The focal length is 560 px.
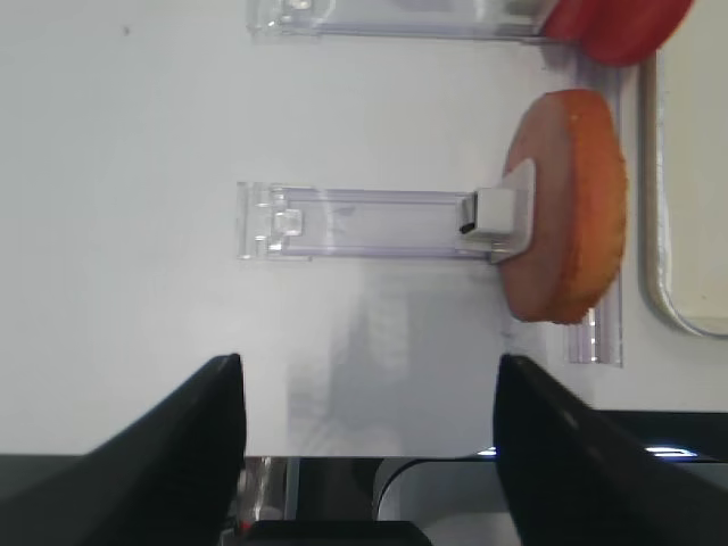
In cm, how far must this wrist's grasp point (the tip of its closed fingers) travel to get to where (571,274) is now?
9.8

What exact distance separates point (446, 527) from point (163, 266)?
18.7 cm

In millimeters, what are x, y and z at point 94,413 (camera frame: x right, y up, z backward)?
(-128, -78, -266)

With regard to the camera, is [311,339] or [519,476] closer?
[519,476]

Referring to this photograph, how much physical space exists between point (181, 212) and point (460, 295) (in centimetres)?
14.4

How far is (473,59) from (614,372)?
0.567ft

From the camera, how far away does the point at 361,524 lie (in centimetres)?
27.0

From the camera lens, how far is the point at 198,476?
9.2 centimetres

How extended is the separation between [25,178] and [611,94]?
297 millimetres

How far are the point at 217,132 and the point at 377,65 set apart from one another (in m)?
0.088

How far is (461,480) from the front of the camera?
0.896 feet

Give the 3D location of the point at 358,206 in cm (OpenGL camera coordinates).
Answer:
(-0.3, 2.1, -28.0)

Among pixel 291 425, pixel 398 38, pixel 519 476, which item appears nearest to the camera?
pixel 519 476

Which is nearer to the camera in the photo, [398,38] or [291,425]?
[291,425]

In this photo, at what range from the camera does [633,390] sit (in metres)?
0.277

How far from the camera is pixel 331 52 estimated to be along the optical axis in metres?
0.287

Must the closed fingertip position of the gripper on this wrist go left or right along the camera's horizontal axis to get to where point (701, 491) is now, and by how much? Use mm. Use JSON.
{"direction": "right", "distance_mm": 41}

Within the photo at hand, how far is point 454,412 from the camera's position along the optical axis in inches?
10.69

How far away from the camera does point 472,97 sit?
28.7 centimetres

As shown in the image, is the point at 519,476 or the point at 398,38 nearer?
the point at 519,476

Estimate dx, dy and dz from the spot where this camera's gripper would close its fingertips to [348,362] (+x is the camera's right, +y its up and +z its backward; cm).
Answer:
(-0.9, -2.8, -15.1)

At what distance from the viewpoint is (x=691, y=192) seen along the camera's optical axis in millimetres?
286

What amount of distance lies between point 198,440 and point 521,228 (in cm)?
16.9

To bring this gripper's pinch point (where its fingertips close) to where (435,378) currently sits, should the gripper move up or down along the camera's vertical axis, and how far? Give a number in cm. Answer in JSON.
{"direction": "down", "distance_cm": 3.6}

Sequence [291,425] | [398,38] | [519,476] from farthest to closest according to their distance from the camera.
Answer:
[398,38] → [291,425] → [519,476]

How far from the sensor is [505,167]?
0.267 m

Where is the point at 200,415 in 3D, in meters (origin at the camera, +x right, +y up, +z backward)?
(-0.027, -0.028, -0.092)
